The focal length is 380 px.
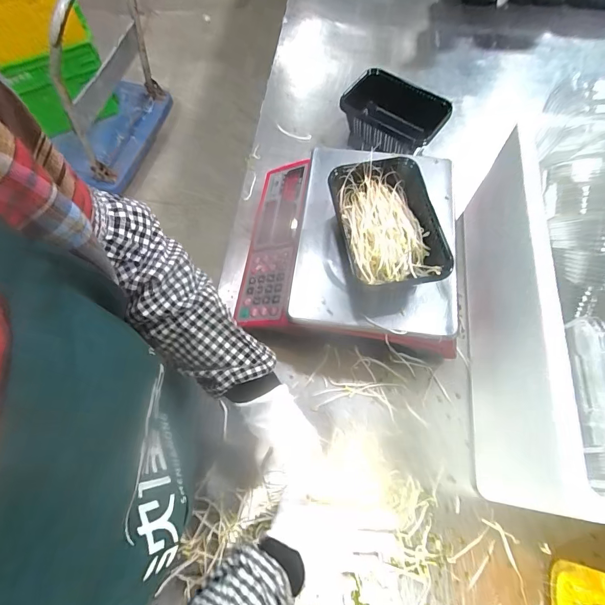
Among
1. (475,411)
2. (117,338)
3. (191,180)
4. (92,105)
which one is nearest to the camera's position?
(117,338)

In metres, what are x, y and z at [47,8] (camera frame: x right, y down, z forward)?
(-0.868, -1.000, 1.287)

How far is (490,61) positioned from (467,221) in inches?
18.23

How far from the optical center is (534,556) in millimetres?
484

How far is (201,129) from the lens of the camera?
189.6 centimetres

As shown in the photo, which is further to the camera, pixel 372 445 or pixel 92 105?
pixel 92 105

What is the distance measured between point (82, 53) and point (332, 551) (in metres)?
1.836

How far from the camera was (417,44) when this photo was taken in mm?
849

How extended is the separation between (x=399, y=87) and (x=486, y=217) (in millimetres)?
312

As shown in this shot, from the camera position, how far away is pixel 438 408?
0.559 metres

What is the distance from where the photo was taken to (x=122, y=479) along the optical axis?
22.5cm

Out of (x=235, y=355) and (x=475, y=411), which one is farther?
(x=475, y=411)

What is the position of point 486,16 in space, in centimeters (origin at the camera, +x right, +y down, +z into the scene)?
(43.3, -67.4, 89.0)

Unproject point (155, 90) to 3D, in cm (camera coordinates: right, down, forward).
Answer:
(-67.2, -96.5, 172.2)

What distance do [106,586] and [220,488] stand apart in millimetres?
299

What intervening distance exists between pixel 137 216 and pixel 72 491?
9.11 inches

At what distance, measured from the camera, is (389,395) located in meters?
0.564

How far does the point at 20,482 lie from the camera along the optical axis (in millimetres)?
165

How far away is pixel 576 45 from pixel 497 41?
172 mm

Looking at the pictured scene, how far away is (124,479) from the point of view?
8.92 inches

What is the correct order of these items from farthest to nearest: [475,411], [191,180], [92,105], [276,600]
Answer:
[191,180] → [92,105] → [475,411] → [276,600]

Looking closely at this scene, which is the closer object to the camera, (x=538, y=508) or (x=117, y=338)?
(x=117, y=338)

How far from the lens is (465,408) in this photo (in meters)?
0.560
